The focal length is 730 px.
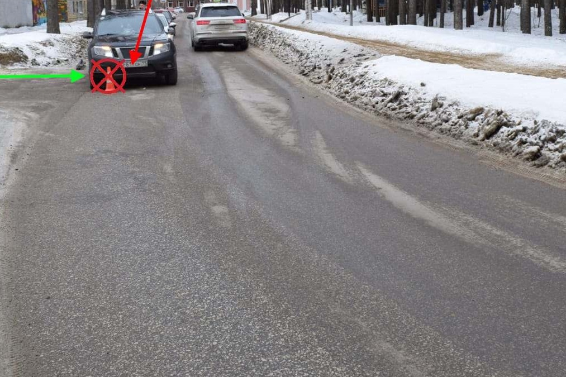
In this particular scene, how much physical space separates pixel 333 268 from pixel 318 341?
3.74 feet

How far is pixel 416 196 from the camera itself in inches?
272

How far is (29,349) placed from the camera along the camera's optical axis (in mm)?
3892

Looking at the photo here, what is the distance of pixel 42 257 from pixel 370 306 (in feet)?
8.10

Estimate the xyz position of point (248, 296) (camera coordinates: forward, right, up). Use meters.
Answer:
(4.56, -0.22, -0.67)

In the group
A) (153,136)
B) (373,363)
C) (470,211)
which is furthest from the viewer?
(153,136)

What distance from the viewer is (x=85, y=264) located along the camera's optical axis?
5.18m

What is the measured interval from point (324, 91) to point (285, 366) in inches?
473

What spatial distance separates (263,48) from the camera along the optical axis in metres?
27.5

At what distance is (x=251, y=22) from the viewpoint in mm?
40080

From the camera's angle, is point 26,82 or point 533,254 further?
point 26,82

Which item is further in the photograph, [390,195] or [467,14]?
[467,14]

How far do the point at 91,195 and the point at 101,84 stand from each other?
9472mm

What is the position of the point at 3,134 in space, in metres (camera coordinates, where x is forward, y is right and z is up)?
(10.19, -3.86, 0.74)

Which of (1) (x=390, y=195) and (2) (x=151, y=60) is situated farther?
(2) (x=151, y=60)

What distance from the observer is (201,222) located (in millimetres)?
6142

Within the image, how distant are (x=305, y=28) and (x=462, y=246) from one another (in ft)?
119

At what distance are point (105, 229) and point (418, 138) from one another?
17.3ft

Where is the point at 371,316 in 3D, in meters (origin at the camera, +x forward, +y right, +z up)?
(4.23, 0.51, -0.74)

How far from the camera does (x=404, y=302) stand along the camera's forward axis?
174 inches

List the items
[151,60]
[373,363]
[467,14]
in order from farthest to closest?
[467,14]
[151,60]
[373,363]

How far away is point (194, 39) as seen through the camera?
26907 mm

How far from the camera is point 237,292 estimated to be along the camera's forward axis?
15.2 feet
